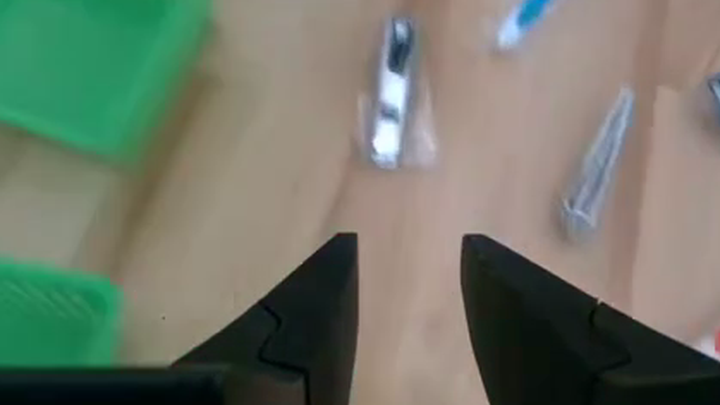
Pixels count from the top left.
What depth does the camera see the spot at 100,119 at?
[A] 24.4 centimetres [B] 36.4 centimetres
A
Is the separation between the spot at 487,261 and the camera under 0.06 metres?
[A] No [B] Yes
A
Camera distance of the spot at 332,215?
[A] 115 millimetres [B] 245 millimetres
B
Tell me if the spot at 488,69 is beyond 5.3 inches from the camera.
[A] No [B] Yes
B
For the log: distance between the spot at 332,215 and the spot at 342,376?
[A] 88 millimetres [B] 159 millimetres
B
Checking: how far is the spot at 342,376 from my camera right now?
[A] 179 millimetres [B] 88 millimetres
B
